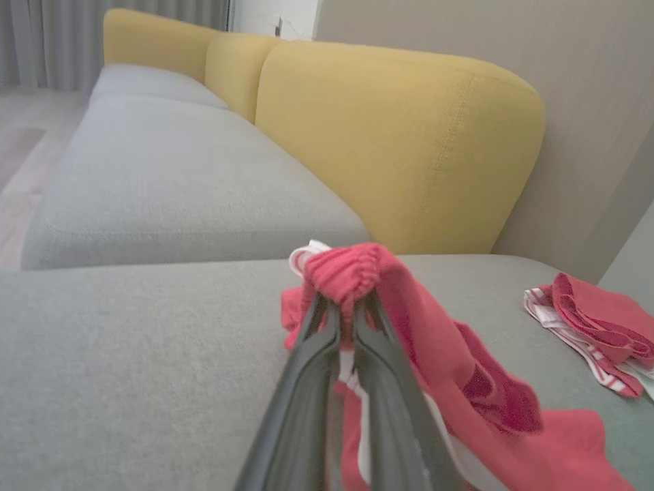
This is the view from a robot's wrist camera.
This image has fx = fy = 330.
Operator: How far is the point at column 236, row 180 from where the picture was taken (cm)? Return JSON.
Robot: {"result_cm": 65.0}
Operator: How far is the point at column 47, row 67 from where the picture was taken (cm)? Return JSON.
Robot: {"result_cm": 271.8}
Operator: How far is the point at column 405, row 128 from where the picture was taken (cm)? Return JSON.
Robot: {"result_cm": 65.5}
Operator: How far is the point at column 62, row 208 from where the picture was taken (cm)? Return JSON.
Robot: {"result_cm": 48.2}
Operator: How far is the point at column 641, row 435 from where the picture was taken (cm)? Return JSON.
Robot: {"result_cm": 26.2}
Operator: How far is the point at column 236, row 37 from where the picture was taken (cm)? Return JSON.
Robot: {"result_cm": 179.8}
